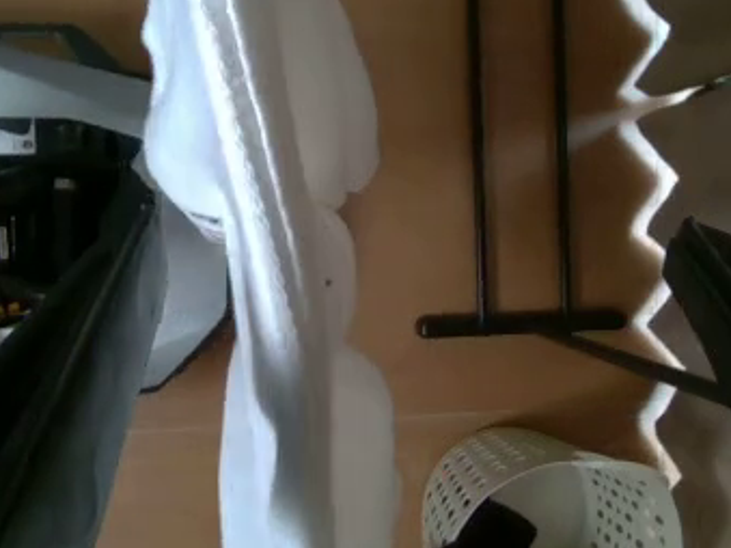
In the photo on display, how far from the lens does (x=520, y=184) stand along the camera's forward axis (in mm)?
1327

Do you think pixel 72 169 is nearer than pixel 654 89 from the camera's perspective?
Yes

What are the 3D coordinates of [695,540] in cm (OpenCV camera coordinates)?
(60.2, 48.5, 125.6)

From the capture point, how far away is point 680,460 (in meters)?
1.316

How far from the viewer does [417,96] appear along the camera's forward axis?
50.99 inches

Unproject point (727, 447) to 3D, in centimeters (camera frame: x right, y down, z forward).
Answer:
(60.5, 29.0, 115.1)

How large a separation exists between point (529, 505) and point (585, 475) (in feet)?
0.430

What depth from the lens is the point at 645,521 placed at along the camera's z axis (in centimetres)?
113.3

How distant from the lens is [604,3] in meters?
1.326

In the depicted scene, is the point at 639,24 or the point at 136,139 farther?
the point at 639,24

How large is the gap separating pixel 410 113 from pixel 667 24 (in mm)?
506

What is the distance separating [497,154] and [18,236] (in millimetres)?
829

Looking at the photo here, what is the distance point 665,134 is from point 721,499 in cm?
64.6

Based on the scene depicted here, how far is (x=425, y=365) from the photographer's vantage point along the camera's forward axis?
4.352 feet

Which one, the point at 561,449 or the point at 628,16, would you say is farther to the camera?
the point at 628,16

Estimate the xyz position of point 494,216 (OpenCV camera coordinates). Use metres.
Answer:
(0.248, -0.108, 1.325)

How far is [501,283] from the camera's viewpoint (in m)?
1.334

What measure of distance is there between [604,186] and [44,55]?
1002mm

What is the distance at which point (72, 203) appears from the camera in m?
1.013

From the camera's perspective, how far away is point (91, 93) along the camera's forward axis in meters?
0.982

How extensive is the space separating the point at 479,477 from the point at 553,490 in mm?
339
